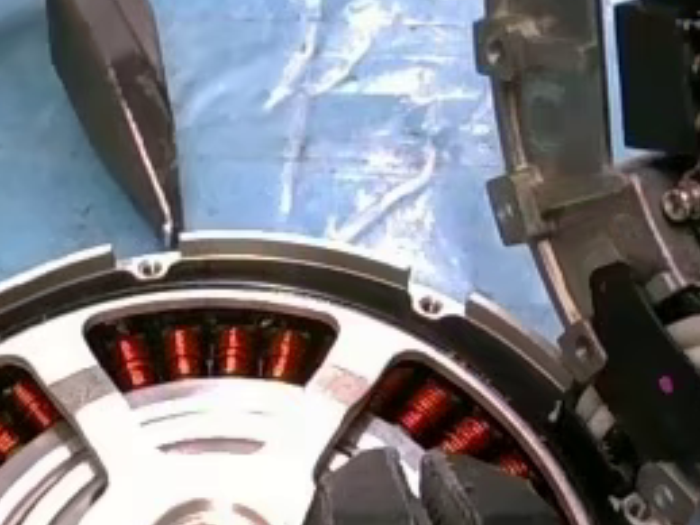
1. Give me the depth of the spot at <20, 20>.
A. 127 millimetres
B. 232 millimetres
B. 232 millimetres
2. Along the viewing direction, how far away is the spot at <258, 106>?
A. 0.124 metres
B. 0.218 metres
B. 0.218 metres
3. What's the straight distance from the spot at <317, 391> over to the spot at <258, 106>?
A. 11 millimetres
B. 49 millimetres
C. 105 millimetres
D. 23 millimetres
C. 105 millimetres
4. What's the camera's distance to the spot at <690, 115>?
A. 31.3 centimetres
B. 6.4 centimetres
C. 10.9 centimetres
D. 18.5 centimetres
C. 10.9 centimetres
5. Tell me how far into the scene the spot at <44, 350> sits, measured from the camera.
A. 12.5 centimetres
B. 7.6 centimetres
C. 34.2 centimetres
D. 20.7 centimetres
A. 12.5 centimetres
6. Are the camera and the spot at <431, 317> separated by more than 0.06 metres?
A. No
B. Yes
B. Yes
